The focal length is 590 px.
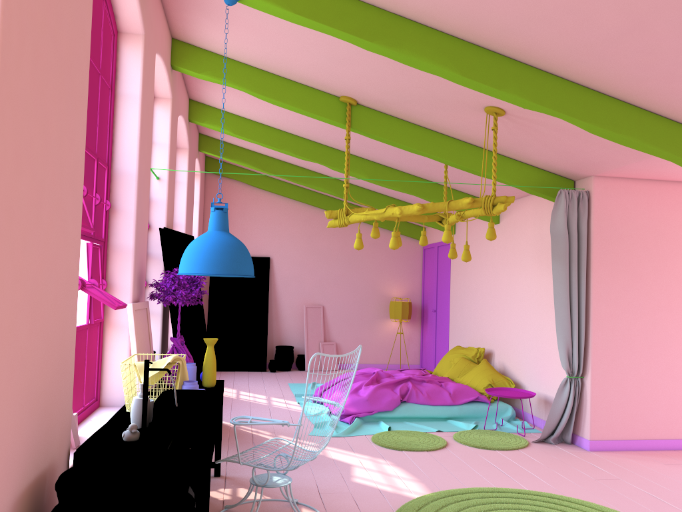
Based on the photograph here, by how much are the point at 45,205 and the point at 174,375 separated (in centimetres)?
215

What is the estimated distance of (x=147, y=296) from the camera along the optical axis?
20.2 feet

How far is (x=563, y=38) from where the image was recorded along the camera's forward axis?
3.97 m

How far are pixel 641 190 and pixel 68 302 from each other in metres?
5.95

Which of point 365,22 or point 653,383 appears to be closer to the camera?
point 365,22

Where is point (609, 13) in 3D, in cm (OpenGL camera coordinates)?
(162, 151, -358)

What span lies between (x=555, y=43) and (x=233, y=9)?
8.62ft

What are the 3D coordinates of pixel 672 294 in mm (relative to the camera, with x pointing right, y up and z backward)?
(3631, -345, -6473)

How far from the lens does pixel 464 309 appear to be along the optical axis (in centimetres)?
989

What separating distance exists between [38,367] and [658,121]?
15.0 feet

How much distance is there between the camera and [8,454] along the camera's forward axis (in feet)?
6.94

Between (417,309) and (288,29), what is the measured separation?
802 cm

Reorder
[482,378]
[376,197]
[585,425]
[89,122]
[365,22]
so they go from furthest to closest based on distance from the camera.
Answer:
[376,197] → [482,378] → [585,425] → [365,22] → [89,122]

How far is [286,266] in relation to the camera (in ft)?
38.7

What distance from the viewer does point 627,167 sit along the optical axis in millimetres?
5887

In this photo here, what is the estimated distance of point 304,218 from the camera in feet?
39.1

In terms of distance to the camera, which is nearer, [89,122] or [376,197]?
[89,122]

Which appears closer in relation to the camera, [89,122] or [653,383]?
[89,122]

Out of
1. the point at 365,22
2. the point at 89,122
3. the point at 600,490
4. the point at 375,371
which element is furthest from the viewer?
the point at 375,371

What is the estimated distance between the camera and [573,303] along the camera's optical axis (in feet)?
20.8

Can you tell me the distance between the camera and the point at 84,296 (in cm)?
437

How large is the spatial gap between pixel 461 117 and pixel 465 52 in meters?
1.51

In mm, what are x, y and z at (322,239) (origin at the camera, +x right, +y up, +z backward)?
(-371, 482, -11954)
